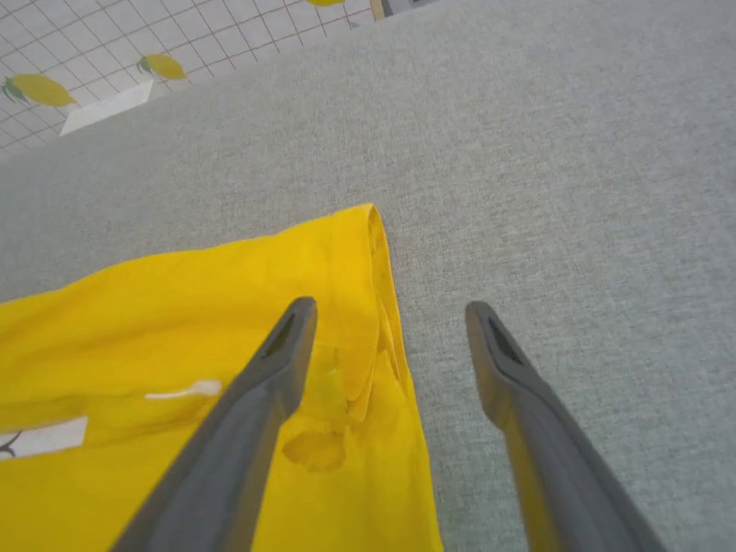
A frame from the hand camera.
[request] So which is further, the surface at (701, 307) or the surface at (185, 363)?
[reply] The surface at (185, 363)
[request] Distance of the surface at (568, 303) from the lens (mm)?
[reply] Approximately 133 millimetres
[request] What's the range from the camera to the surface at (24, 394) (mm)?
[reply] Approximately 169 millimetres
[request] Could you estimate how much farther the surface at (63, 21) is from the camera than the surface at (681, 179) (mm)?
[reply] Approximately 500 millimetres
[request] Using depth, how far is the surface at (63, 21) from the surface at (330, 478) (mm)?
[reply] Approximately 898 millimetres
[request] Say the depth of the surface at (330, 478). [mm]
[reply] Approximately 125 millimetres
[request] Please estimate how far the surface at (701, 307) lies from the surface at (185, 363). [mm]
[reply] Approximately 192 millimetres
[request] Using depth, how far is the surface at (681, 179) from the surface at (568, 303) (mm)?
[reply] Approximately 72 millimetres
